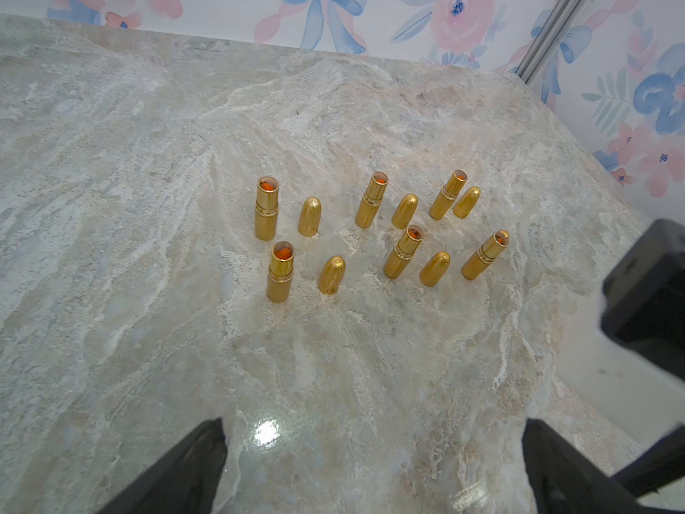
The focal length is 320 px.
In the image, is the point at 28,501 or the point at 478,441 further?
the point at 478,441

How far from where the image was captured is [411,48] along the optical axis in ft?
1.90

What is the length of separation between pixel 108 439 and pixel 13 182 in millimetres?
209

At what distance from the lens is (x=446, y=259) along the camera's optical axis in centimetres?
29.0

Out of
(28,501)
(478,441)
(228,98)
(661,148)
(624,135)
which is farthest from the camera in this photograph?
(624,135)

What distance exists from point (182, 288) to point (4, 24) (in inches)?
14.11

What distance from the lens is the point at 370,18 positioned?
1.705 ft

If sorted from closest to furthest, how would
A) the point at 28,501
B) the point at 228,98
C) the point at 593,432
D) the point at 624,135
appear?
the point at 28,501 < the point at 593,432 < the point at 228,98 < the point at 624,135

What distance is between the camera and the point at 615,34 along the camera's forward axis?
0.54 meters

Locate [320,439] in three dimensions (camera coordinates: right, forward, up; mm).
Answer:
(-14, 224, -118)

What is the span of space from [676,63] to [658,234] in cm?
67.9

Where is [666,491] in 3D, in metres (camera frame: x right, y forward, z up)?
(0.284, 0.252, -0.192)

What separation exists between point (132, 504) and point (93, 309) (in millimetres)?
216

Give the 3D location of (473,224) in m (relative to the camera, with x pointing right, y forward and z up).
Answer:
(0.165, 0.382, 0.038)

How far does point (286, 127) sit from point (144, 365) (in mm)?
277

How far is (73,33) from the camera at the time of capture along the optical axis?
0.39 metres

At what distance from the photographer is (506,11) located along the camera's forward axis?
1.900ft

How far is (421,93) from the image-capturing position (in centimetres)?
52.2

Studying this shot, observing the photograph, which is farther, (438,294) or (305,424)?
(438,294)

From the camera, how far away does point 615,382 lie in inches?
2.95

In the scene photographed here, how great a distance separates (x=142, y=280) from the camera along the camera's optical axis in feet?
0.84

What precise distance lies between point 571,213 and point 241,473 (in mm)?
508

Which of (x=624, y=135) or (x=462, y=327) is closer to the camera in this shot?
(x=462, y=327)
